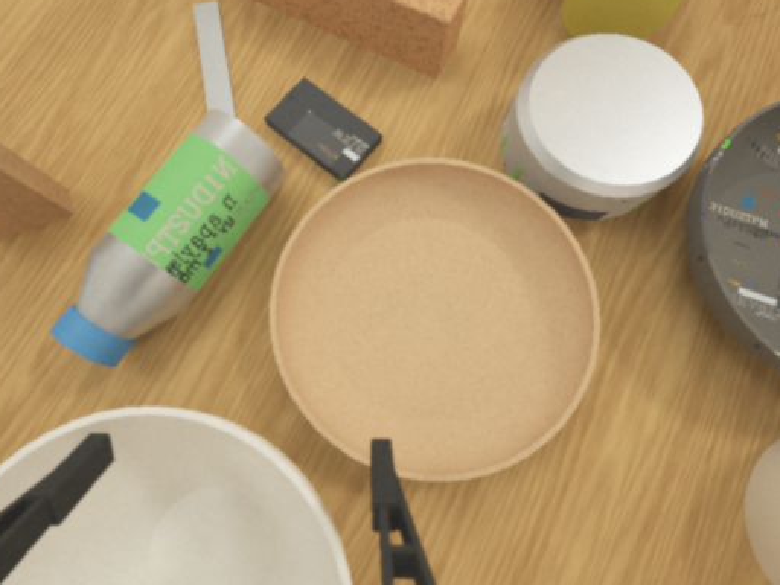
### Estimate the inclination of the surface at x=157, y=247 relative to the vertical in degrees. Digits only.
65

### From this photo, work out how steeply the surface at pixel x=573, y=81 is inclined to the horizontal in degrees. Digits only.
0

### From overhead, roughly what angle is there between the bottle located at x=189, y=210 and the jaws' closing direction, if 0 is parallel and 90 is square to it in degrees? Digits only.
56

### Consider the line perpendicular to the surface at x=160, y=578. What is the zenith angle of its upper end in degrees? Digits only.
1

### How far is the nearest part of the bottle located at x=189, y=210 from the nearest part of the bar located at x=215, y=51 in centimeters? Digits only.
1

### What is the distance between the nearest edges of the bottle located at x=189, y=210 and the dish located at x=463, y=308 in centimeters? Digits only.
2

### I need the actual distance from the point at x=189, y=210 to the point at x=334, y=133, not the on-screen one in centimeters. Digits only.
9

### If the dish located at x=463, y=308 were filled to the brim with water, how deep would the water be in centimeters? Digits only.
2

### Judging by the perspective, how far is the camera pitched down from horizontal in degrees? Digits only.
76

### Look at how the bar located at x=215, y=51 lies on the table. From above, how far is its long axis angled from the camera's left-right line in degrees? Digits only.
78

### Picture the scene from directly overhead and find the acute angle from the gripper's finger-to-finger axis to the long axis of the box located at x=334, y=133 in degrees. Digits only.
39

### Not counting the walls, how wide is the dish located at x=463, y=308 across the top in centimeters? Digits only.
14

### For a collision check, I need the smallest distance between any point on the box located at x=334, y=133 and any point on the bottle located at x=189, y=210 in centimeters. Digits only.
2

